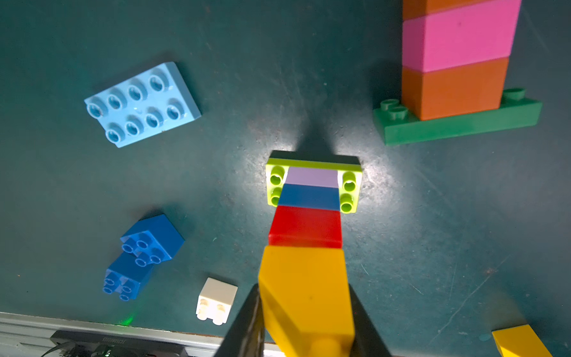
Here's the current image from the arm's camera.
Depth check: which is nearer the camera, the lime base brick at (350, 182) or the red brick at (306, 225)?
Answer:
The red brick
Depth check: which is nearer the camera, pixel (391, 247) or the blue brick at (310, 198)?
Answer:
The blue brick at (310, 198)
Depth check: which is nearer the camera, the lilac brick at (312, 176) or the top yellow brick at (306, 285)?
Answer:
The top yellow brick
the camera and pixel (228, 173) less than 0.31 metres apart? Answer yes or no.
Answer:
Yes
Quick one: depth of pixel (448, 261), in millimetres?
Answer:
170 millimetres
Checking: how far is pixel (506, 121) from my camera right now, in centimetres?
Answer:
8.8 centimetres
